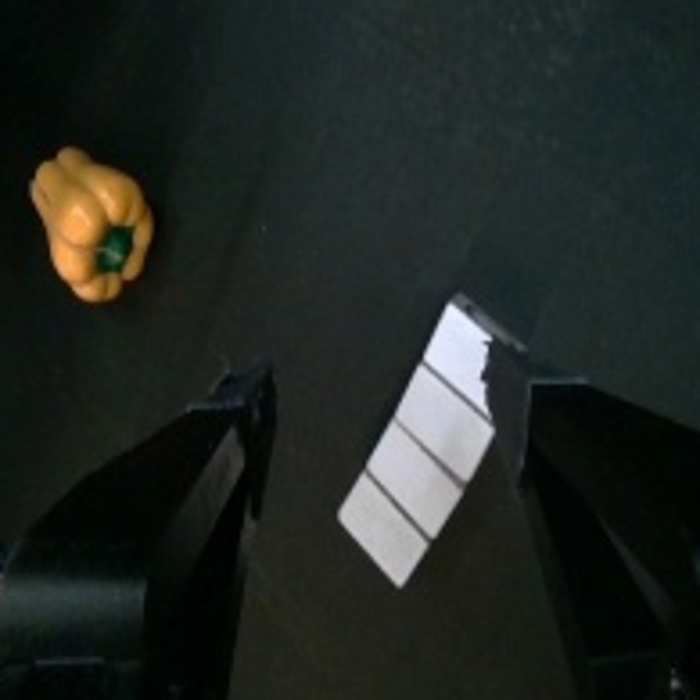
Could you estimate how far pixel (105, 565) is from the camera, in inches? Digits only.
Answer: 2.9
What's the as-the-crow-flies distance from pixel (148, 608) to pixel (683, 522), in inches? Digits only.
Answer: 2.8
From the viewpoint of this shot, is pixel (683, 522) under 4 inches away? (Y/N)
Answer: Y
depth of pixel (123, 601)
Report lengths in inches. Digits only.
Answer: 2.8
I want to know how far pixel (159, 547) is from the camera. Report lengths in inches. Digits only.
Answer: 3.1
What's the straight distance from pixel (597, 680) over to pixel (220, 680), in inches? Digits only.
Answer: 2.7
Compare pixel (220, 680) with pixel (148, 608): which one is closer to the camera?
Answer: pixel (148, 608)
Would you say pixel (597, 680) sits under 6 inches away from the camera? (Y/N)
Answer: Y
